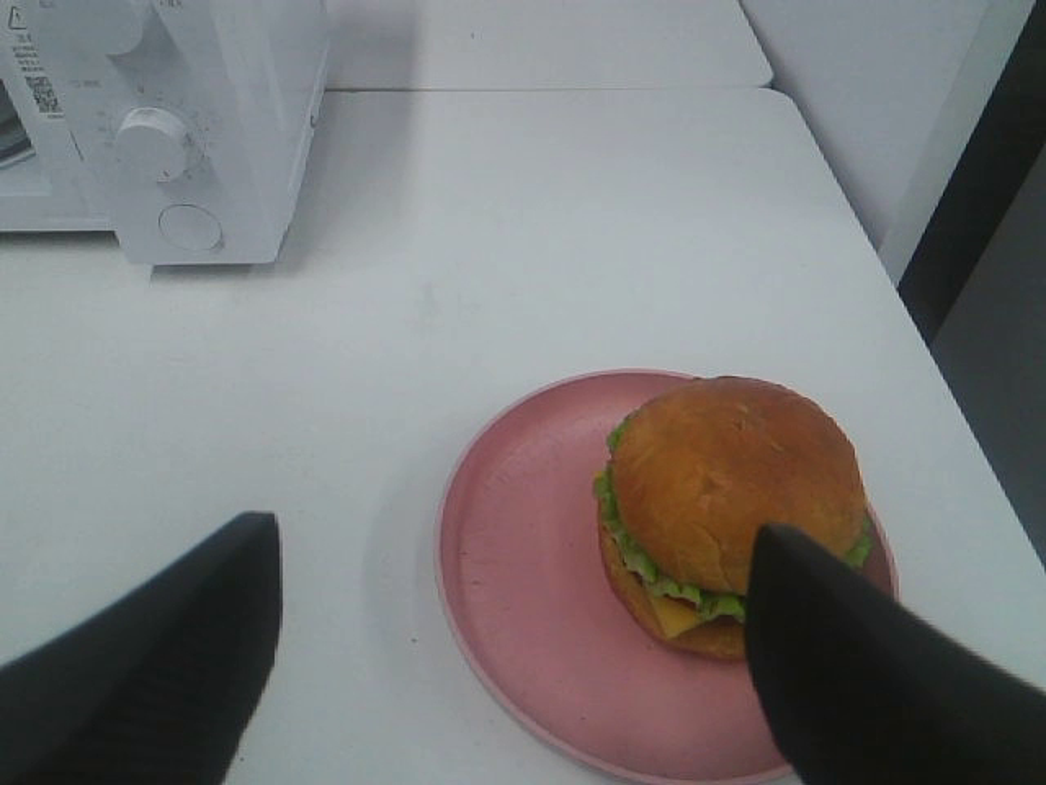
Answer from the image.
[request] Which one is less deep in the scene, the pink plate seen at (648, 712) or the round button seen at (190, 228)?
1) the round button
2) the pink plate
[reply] 2
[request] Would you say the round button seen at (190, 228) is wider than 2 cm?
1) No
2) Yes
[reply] 2
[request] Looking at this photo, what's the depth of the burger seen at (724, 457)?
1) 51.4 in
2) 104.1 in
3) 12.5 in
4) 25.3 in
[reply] 3
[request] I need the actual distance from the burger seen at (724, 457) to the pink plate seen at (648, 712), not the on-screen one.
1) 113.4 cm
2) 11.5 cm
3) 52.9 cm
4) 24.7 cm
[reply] 2
